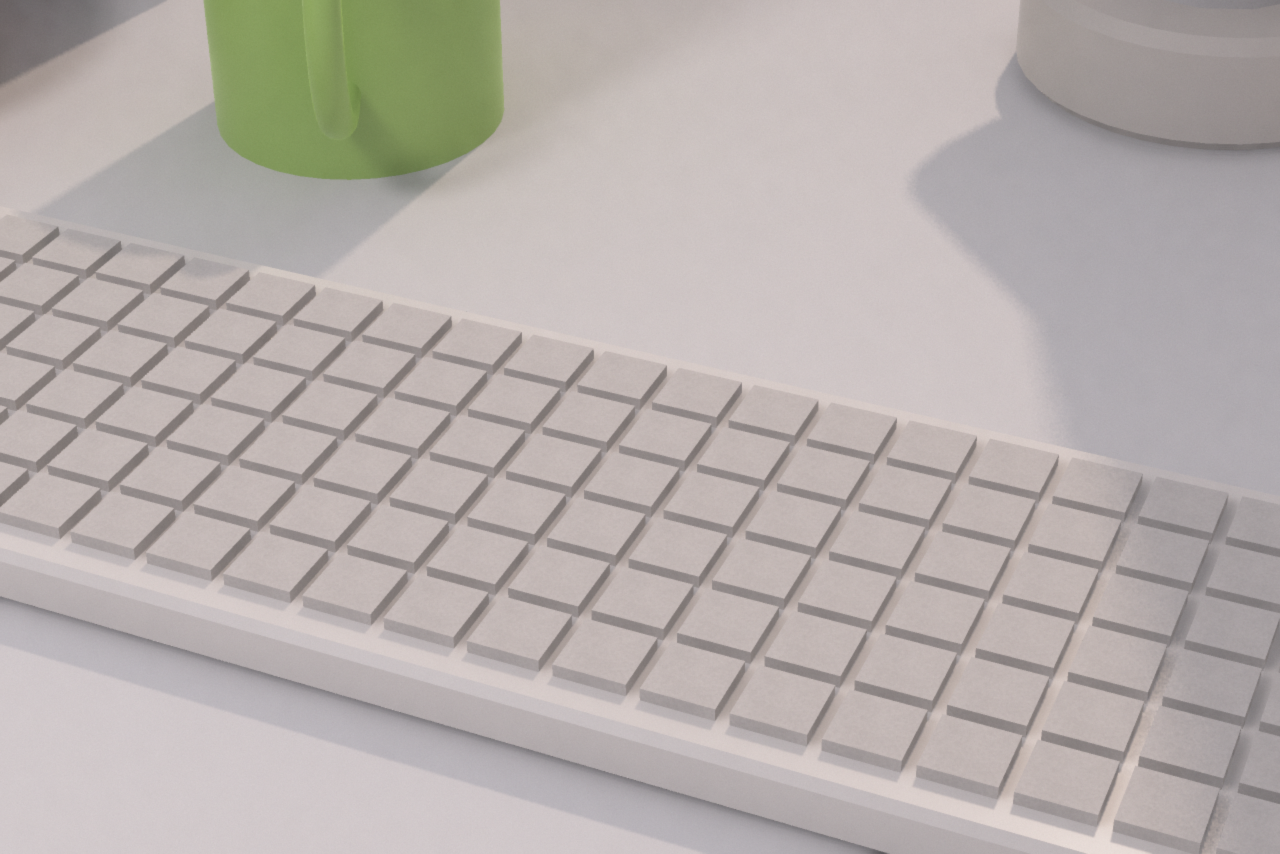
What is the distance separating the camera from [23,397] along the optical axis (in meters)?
0.577

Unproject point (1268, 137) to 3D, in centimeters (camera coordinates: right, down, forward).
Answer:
(17.8, -8.2, 70.5)

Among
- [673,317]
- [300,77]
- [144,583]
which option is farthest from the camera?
[300,77]

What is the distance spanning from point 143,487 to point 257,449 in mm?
27

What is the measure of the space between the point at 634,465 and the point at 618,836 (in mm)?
102

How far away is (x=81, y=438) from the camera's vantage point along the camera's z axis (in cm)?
56.1

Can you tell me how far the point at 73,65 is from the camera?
0.760m

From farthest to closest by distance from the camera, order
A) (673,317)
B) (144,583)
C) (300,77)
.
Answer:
(300,77) → (673,317) → (144,583)

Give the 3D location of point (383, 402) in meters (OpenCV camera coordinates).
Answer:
(-0.060, -0.006, 0.578)

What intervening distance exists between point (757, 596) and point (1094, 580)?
70 mm

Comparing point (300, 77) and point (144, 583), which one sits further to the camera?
point (300, 77)

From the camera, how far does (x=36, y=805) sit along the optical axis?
485mm

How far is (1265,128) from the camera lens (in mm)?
703

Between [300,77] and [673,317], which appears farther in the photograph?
[300,77]

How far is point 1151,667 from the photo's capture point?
492 millimetres

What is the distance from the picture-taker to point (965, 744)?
47.3cm

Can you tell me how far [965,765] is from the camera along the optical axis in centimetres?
46.8

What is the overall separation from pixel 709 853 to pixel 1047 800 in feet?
0.213

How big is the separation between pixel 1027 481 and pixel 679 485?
77 mm

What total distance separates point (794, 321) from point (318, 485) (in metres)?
0.145

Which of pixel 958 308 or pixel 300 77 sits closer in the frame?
pixel 958 308

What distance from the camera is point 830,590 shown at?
51.3 centimetres

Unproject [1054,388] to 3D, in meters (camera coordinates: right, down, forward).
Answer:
(0.101, -0.009, 0.607)
